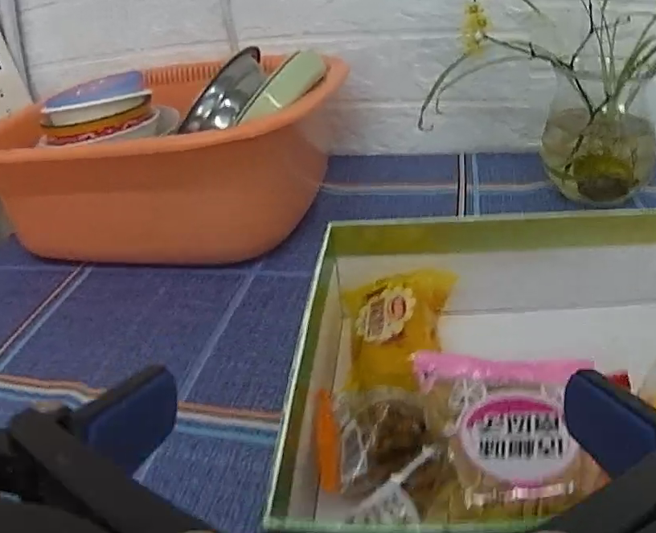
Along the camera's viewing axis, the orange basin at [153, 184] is four hundred one millimetres out.
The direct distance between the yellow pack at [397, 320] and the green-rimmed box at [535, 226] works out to one hundred two millimetres.
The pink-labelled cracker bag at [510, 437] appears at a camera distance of two hundred two millimetres.
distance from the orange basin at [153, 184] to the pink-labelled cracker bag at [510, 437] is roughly two hundred ninety-six millimetres
